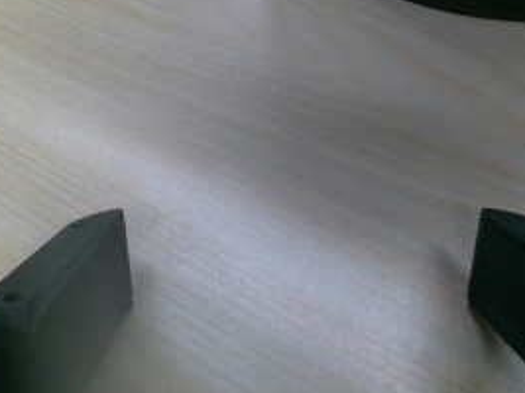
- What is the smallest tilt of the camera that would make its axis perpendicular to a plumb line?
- 61 degrees
